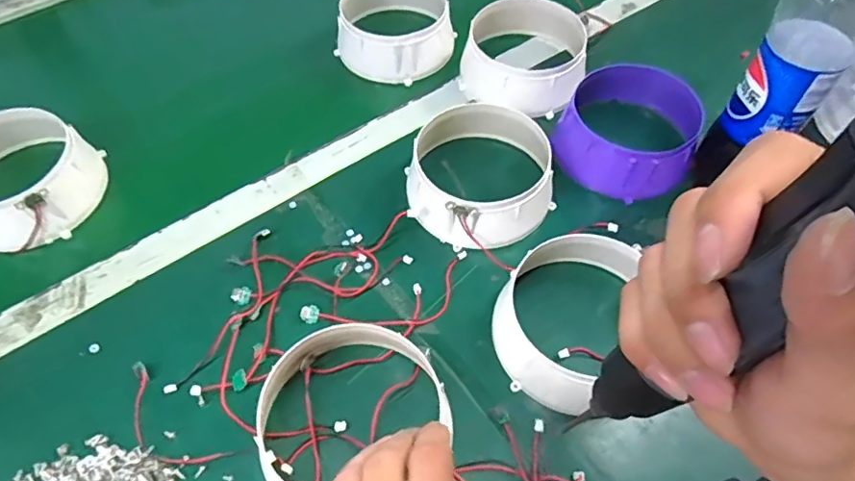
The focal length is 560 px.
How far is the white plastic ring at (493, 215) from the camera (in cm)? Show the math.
Edge pixels: (405, 174), (553, 174)
Real size: about 12.8 cm
Size in the image = 553 - 405 = 148 px
Depth = focal length * real size / size in the image = 560 * 12.8 / 148 = 48.4 cm
